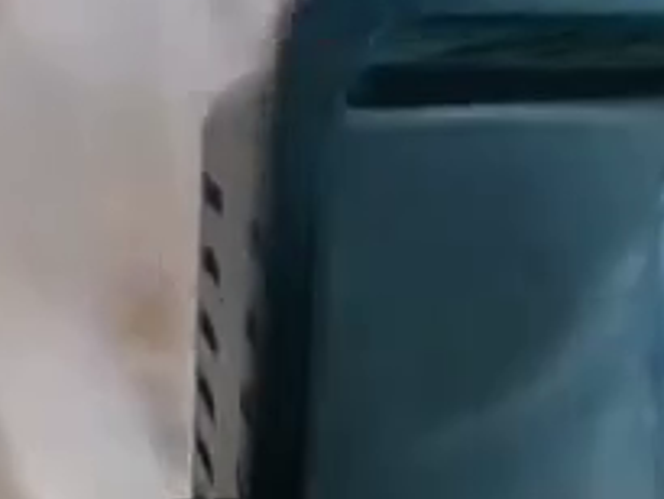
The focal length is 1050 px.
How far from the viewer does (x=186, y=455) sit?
258 mm

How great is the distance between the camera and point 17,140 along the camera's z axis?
0.782 ft

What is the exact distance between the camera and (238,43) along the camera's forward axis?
0.249 metres

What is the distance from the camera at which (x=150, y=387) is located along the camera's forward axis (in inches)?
9.98

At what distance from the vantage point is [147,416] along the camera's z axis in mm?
254

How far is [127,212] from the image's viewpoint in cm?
24.7

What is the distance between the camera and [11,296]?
0.794 feet

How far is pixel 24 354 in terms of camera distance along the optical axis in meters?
0.244

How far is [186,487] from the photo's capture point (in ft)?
0.849
